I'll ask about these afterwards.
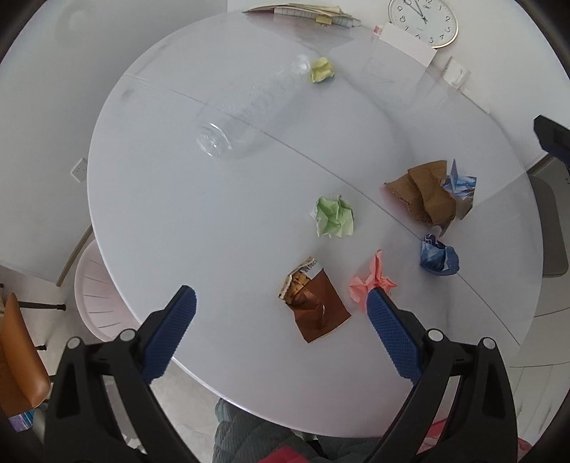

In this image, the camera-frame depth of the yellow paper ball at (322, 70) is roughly 27.3 cm.
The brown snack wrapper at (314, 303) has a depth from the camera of 16.0 cm.
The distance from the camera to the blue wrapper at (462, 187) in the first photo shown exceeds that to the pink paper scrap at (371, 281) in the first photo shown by 4.2 cm.
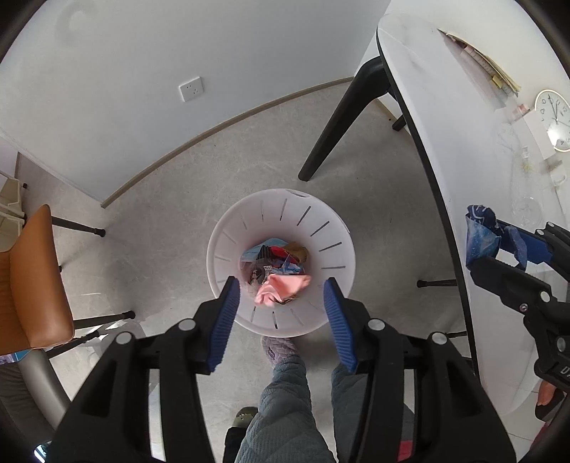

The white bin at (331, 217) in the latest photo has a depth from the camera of 38.2 cm.
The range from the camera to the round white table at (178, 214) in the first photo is 19.1 cm.
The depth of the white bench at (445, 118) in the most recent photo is 18.2 cm.
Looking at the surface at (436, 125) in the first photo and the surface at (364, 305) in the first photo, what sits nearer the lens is the surface at (364, 305) in the first photo.
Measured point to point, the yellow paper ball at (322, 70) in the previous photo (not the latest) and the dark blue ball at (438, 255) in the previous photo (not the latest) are 30.9 cm apart.
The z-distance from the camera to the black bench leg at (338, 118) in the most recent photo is 51.8 cm.
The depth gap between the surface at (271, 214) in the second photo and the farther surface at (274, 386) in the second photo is 7.1 cm.
